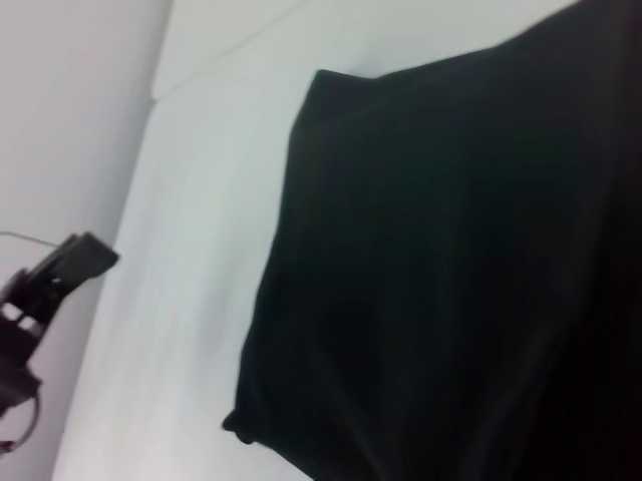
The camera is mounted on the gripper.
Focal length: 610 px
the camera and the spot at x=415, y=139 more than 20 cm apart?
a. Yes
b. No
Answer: a. Yes
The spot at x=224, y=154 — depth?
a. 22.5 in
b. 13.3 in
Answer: a. 22.5 in
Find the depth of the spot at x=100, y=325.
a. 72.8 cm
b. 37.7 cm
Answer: a. 72.8 cm
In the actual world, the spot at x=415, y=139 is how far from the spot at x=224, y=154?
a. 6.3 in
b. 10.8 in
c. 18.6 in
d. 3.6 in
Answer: b. 10.8 in
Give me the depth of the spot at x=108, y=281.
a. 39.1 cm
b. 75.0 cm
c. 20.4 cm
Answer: b. 75.0 cm
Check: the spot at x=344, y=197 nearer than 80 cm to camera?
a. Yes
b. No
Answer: a. Yes
